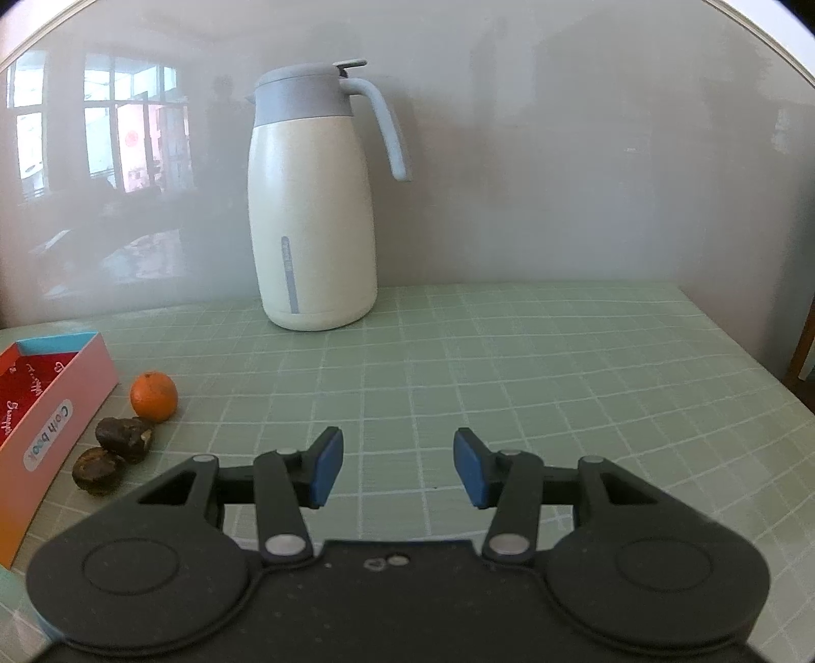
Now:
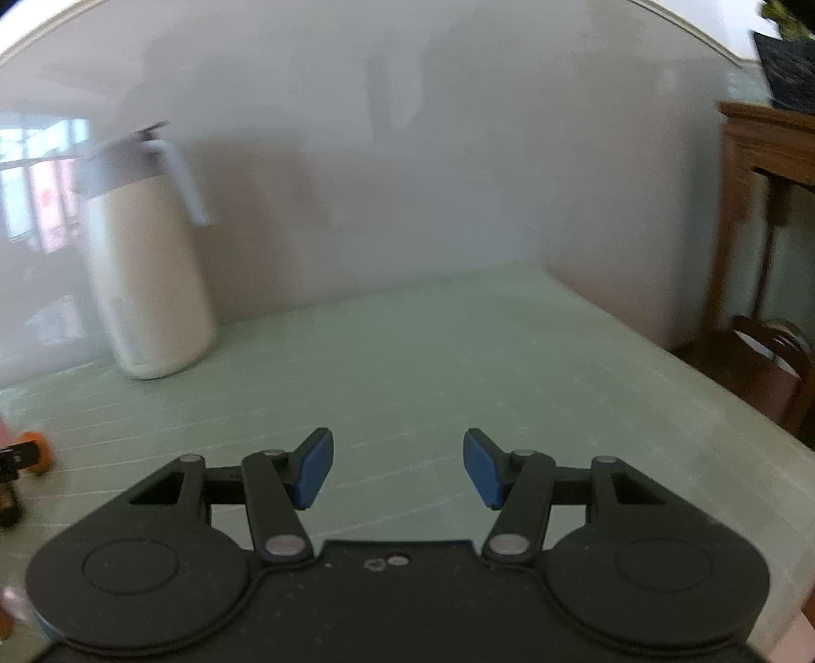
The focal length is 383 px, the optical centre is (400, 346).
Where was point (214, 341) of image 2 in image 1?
[373, 302]
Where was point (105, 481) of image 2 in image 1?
[263, 442]
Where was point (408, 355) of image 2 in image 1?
[589, 350]
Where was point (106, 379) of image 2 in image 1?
[238, 323]
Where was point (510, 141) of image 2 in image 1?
[668, 161]
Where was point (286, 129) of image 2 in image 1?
[474, 102]
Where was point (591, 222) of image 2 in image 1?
[719, 250]
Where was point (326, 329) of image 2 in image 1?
[498, 309]
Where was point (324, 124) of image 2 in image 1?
[511, 106]
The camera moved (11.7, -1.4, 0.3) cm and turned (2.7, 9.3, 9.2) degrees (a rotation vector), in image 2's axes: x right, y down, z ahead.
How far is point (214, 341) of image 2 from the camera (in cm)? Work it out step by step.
Match in image 1: (373, 302)
Lens distortion: too large to triangulate
Depth ≈ 42.3 cm
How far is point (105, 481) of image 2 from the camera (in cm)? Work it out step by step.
Match in image 1: (263, 442)
Lens distortion: too large to triangulate
Depth ≈ 22.4 cm
